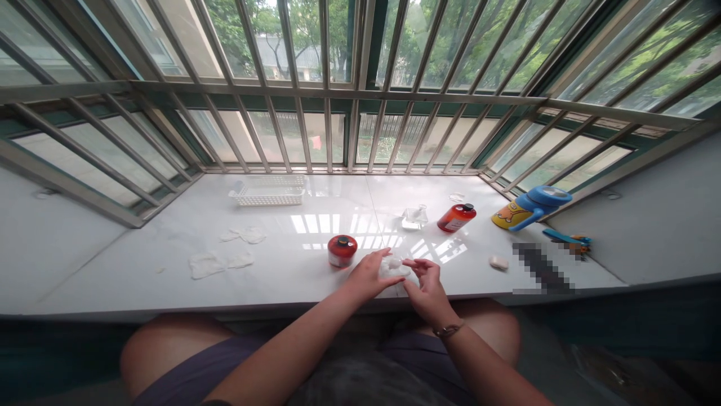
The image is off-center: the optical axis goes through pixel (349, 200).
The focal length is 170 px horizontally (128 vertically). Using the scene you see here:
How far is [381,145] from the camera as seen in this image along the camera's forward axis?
4085mm

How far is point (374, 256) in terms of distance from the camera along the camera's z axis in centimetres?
41.9

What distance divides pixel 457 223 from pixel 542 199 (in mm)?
254

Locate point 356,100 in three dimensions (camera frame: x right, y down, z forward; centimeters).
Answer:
(2.4, -45.2, 59.3)

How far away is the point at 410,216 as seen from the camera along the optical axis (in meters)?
0.585

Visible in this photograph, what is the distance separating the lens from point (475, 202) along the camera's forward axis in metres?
0.856

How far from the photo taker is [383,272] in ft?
1.542

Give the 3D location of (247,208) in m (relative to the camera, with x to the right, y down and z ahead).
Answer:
(-0.395, 0.041, 0.674)

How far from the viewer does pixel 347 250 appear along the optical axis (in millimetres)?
423

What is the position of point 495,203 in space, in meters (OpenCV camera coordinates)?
(0.671, 0.017, 0.798)

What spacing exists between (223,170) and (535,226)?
53.54 inches

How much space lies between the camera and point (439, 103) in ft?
2.031

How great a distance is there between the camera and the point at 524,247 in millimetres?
525

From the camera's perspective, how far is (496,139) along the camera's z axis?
31.77 inches
